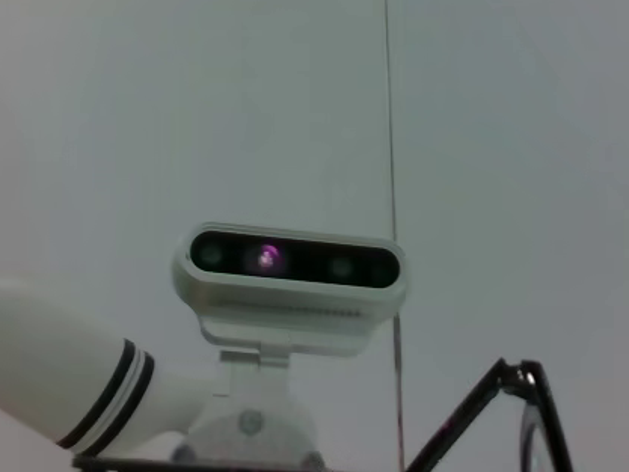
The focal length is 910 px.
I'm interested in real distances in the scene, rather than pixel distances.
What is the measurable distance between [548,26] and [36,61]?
43.1 centimetres

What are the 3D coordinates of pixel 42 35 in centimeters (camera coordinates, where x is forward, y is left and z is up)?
(77.1, 23.0, 17.0)

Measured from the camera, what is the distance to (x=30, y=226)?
2.572ft

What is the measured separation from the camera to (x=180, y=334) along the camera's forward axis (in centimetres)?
78.7

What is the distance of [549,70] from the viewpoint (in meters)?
0.76

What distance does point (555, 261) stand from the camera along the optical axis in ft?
2.55

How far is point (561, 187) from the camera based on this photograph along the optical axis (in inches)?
30.27

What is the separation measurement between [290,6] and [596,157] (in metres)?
0.29

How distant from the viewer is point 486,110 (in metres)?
0.76

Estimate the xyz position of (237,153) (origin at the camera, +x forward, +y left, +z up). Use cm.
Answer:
(77.4, 6.6, 7.1)

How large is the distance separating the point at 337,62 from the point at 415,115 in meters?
0.08

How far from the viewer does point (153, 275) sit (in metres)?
0.78

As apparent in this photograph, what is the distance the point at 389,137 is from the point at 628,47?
0.21 m

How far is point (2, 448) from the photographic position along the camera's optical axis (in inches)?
30.61

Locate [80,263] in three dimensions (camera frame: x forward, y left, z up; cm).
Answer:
(78.4, 19.9, -2.3)

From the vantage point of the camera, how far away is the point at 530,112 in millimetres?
762

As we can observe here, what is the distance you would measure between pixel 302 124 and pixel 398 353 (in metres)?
0.21

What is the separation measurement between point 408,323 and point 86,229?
0.29 metres
